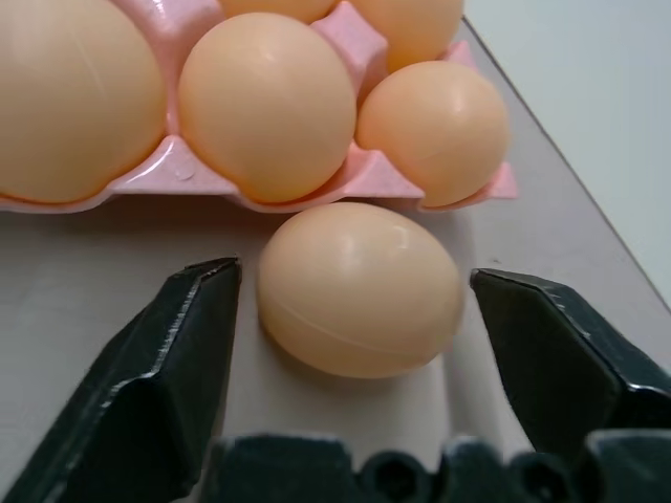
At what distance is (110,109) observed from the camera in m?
0.067

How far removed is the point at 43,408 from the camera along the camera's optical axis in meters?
0.078

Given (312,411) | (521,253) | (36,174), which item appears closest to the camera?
(36,174)

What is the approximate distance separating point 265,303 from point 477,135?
0.204 ft

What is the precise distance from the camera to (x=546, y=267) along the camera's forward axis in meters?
0.144

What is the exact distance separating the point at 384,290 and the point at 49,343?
0.068 m

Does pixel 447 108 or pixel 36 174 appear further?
pixel 447 108

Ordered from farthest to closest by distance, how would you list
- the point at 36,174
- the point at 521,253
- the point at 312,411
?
1. the point at 521,253
2. the point at 312,411
3. the point at 36,174

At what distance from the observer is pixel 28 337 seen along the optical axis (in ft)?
0.268

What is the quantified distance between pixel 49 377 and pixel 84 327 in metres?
0.011

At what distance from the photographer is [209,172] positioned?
0.259 ft

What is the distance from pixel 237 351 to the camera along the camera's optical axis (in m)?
0.094

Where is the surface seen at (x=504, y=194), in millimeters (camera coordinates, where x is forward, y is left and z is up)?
(112, -47, 15)

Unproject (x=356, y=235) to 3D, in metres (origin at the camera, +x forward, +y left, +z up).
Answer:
(0.081, -0.005, 0.003)

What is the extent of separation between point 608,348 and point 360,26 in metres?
0.091

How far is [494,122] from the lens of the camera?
0.099 metres

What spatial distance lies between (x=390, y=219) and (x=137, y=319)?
2.04 inches

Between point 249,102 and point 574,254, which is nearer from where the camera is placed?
point 249,102

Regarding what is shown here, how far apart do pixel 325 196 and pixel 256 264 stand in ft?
0.084

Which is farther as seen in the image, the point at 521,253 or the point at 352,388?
the point at 521,253

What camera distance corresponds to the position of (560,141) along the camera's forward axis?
18.7cm

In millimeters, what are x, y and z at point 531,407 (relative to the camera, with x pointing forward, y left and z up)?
(79, -39, -30)

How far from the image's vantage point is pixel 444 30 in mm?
115
